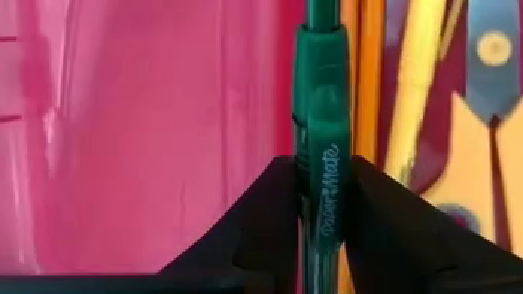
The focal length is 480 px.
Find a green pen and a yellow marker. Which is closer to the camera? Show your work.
Green pen: pixel (322, 144), depth ≈ 8.7 cm
Yellow marker: pixel (425, 30), depth ≈ 15.9 cm
Compare the depths: 8.7 < 15.9
Closer: green pen
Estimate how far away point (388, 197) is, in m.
0.082
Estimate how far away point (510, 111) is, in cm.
15.6
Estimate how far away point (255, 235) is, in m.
0.069
